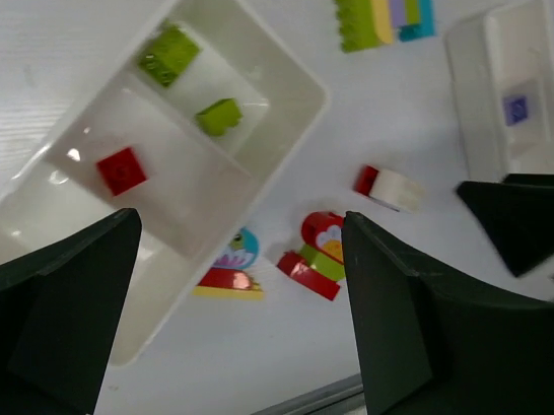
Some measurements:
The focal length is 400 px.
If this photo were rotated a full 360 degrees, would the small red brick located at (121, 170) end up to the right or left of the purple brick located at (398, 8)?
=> Left
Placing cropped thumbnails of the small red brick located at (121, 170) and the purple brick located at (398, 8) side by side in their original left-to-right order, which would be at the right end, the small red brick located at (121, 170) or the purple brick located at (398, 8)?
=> The purple brick
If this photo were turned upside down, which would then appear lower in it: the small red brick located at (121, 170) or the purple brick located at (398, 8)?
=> The purple brick
